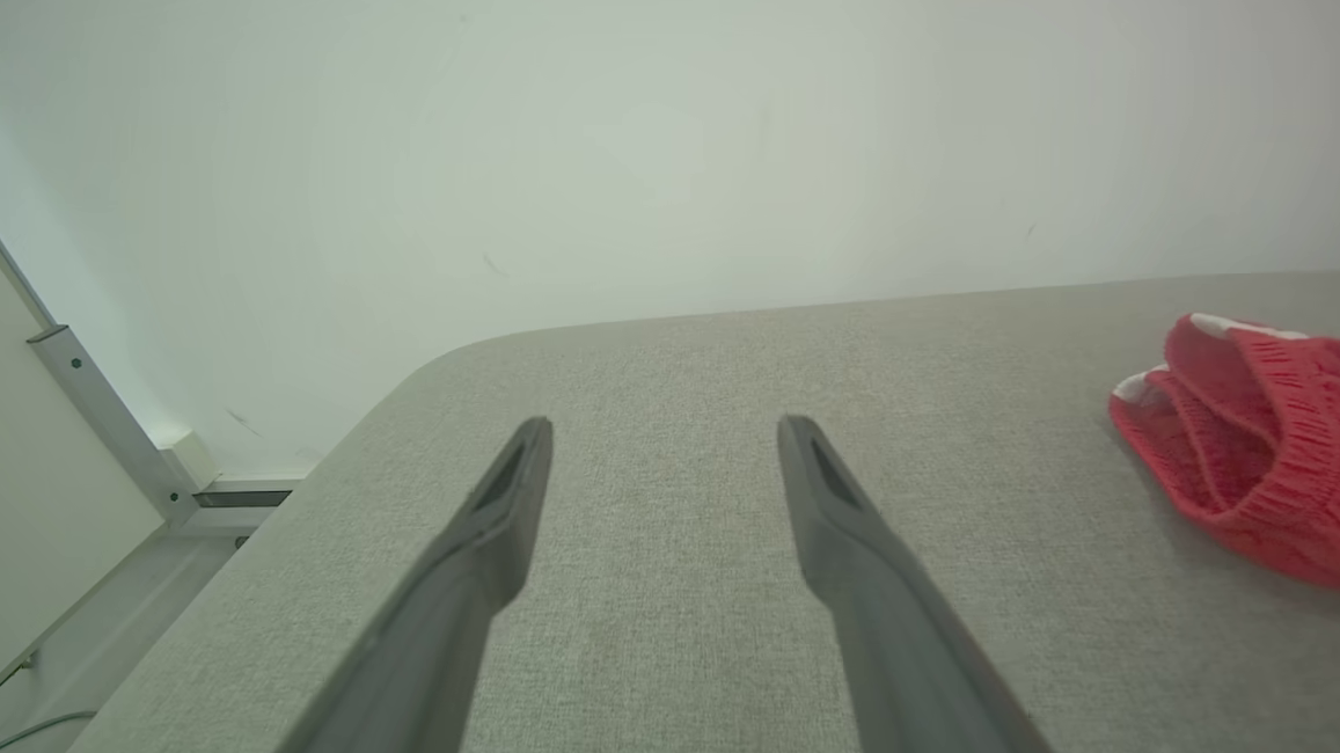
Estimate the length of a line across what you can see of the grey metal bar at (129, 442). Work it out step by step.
Actual span ~ 33.2 cm
Endpoints: (46, 331), (187, 519)
Apparent span = sqrt((187 - 46)**2 + (519 - 331)**2) = 235 px
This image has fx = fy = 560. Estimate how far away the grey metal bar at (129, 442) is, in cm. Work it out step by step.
Distance = focal length * actual span / apparent span = 560 * 33.2 / 235 = 79.1 cm
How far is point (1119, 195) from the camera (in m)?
0.553
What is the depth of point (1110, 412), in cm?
27.8
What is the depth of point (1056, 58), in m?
0.502
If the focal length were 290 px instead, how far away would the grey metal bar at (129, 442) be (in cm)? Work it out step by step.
Distance = focal length * actual span / apparent span = 290 * 33.2 / 235 = 41.0 cm
